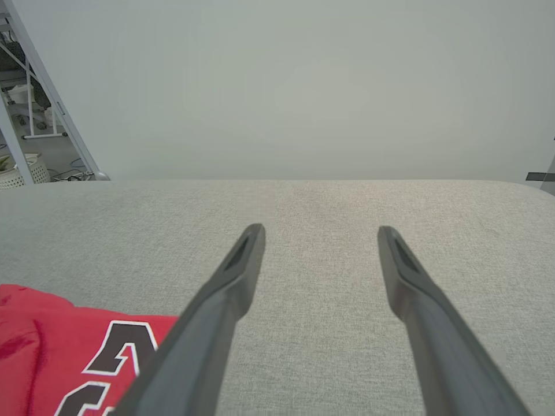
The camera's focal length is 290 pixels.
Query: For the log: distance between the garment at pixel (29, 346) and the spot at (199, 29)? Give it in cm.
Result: 58.0 cm.
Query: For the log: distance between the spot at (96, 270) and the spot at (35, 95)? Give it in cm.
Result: 274.4 cm.
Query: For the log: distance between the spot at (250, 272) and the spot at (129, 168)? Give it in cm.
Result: 89.9 cm.
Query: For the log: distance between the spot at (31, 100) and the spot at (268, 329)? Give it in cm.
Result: 290.8 cm.
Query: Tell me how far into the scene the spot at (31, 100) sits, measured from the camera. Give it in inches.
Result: 89.9 in.
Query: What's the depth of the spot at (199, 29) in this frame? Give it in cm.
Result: 57.9 cm.
